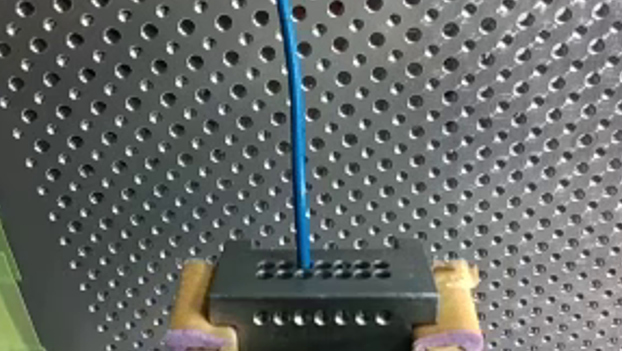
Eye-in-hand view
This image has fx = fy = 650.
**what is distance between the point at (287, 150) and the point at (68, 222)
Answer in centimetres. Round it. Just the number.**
15

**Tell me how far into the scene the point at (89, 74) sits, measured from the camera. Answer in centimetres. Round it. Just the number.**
36

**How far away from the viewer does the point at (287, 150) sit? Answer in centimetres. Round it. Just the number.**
39

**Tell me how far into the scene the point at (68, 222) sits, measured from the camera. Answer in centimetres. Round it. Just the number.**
42

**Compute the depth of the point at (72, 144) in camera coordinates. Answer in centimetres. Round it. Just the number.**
39

